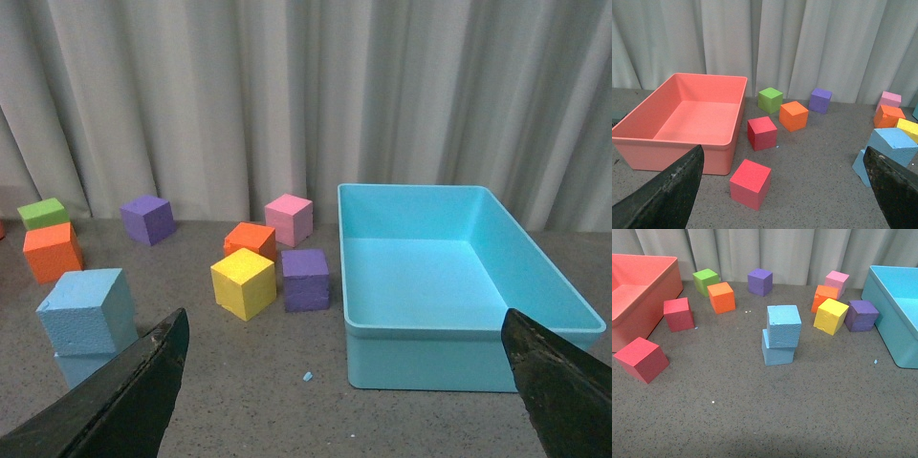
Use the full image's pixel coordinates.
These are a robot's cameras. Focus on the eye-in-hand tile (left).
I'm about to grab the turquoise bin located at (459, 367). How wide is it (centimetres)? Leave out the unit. 28.0
